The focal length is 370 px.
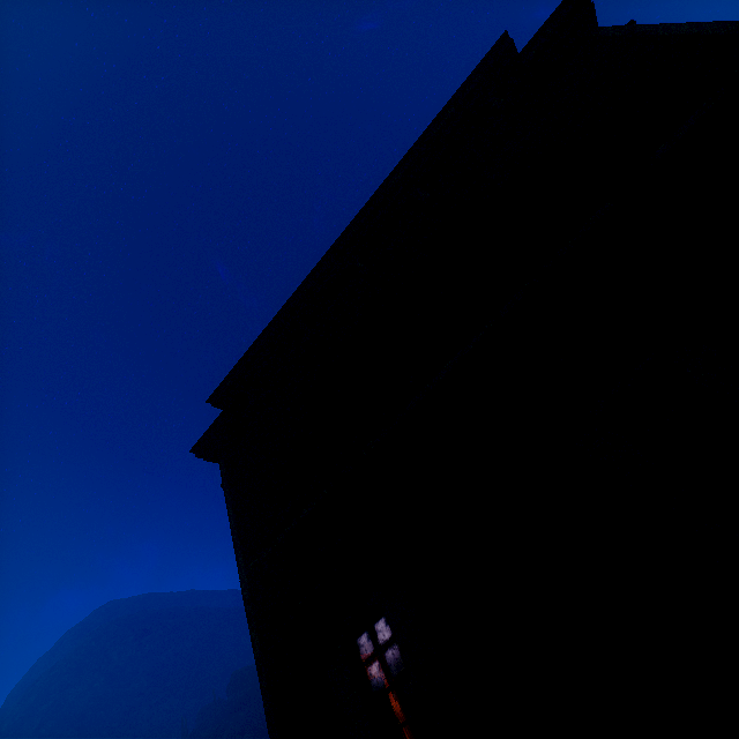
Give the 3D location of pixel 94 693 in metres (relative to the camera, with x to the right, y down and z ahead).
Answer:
(-58.51, 68.81, 78.50)

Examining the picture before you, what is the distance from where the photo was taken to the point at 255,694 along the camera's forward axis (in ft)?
178

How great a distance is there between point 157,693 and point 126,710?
5621mm

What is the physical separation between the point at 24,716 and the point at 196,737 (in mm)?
55591

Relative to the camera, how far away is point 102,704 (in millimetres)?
75062

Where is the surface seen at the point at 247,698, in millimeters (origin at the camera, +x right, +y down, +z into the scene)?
(-17741, 47843, 53812)

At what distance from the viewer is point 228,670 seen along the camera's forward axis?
78.9 meters

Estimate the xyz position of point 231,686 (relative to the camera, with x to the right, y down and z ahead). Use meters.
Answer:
(-21.61, 49.65, 57.88)

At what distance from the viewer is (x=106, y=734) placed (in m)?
68.6

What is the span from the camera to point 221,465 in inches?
306

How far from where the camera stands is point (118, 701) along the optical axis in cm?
7556

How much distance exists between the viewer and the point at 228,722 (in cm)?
5100

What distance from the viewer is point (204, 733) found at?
51812mm

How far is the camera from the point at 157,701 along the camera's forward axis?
72812 millimetres
